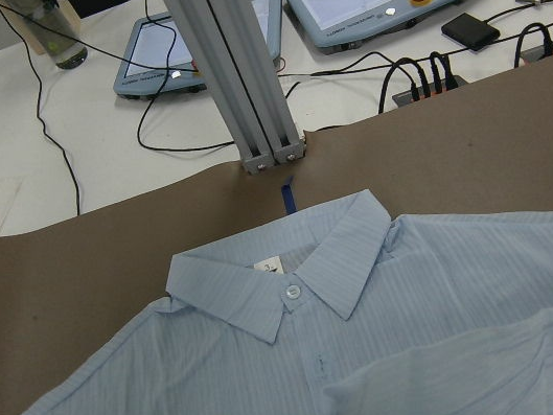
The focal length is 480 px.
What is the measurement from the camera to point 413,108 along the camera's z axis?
51.2cm

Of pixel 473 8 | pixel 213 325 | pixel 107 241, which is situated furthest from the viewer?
pixel 473 8

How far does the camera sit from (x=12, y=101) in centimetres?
95.3

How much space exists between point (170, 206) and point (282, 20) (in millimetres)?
486

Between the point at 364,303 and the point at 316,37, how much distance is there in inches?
19.39

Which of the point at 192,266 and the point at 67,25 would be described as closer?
the point at 192,266

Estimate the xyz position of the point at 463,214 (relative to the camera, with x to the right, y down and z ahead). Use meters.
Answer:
(0.166, 0.006, 0.426)

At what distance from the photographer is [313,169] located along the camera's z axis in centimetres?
50.0

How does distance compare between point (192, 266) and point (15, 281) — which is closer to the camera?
point (192, 266)

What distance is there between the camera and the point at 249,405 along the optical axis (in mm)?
382

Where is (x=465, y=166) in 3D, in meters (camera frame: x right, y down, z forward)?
(0.179, -0.039, 0.453)

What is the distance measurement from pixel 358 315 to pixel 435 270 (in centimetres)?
7.4

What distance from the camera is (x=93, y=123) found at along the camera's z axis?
2.741 feet

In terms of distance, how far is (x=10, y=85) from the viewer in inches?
39.08

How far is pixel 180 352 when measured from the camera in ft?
1.395

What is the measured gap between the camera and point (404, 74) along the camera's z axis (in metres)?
0.692

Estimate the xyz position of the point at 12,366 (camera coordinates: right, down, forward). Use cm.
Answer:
(-25.0, 15.0, 46.5)

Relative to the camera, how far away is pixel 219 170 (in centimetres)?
53.3

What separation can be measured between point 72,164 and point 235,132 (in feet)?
1.413

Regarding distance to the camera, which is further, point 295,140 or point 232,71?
point 295,140

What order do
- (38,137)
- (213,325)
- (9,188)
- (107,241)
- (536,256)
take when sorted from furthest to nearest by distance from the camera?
(38,137) → (9,188) → (107,241) → (213,325) → (536,256)

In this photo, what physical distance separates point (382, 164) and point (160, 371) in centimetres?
28.2

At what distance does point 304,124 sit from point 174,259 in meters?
0.309
